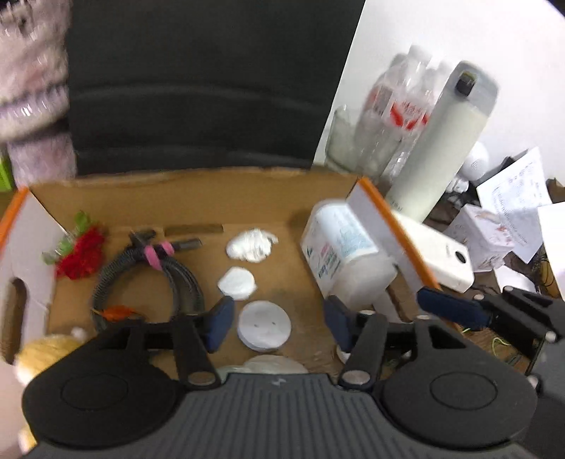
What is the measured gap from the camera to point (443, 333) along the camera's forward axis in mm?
77

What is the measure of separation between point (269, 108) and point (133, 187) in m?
0.138

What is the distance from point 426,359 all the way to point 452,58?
44.3 cm

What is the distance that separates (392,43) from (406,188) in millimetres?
209

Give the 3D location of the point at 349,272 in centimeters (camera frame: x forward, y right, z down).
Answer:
(19.1, 5.1, 2.7)

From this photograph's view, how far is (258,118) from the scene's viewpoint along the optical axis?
0.748ft

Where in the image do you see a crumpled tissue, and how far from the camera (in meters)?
(251, 244), 0.223 meters

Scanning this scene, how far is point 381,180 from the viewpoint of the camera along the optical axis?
34.7 centimetres

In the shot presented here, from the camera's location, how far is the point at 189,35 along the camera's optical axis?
0.160 m

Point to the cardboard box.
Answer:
(198,198)

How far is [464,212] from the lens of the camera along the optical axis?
305mm

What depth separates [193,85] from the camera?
0.638ft

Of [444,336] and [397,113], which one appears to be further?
[397,113]

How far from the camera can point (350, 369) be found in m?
0.063

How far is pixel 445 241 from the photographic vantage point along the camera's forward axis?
11.34 inches

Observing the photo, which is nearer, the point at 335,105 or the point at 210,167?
the point at 210,167

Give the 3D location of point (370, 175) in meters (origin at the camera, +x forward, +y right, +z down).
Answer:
(0.295, 0.106, -0.072)

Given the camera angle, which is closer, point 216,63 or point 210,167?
point 216,63

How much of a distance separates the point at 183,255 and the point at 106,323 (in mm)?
93
